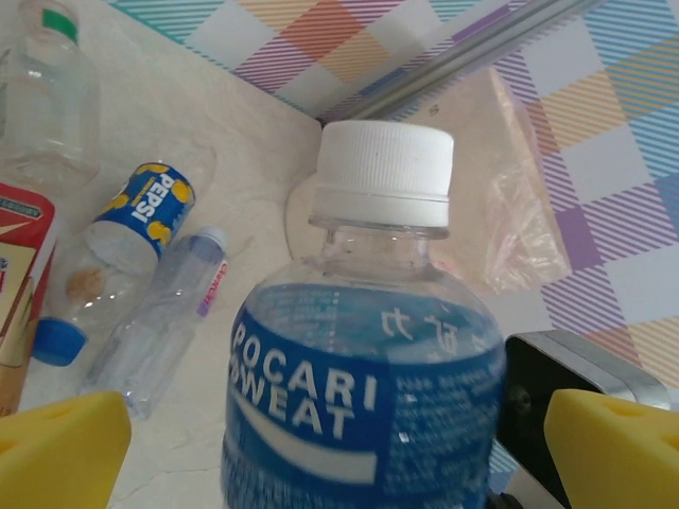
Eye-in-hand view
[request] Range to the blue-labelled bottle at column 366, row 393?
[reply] 8 cm
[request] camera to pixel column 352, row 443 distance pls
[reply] 8 cm
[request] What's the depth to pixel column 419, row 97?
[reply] 71 cm
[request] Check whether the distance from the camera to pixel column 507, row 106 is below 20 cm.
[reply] no
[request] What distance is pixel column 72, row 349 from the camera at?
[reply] 26 cm
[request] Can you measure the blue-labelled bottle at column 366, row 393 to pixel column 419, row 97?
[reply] 70 cm
